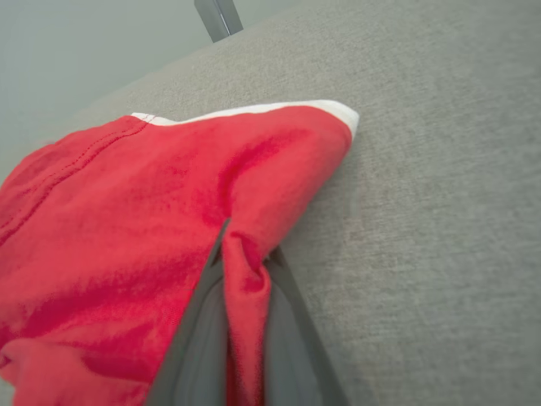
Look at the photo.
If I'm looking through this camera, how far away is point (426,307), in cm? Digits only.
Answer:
9.9
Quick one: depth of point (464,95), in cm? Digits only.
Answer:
14.0
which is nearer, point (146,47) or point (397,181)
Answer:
point (397,181)
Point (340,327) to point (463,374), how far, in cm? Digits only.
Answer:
3.6
